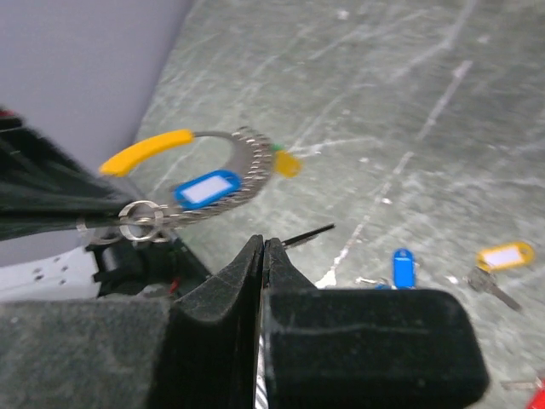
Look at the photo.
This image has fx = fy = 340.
### How far do you reckon the spot at 409,89 is from the spot at 358,132? Measure in centimeters.
7.6

### Would you say the spot at 490,219 sits under 19 cm away from the camera?
No

### How far back from the lens is the spot at 457,141? Measure in centimeters.
36.3

### What is the true 3D distance from the spot at 523,141 to the spot at 457,141? Measure in centimeters.
5.9

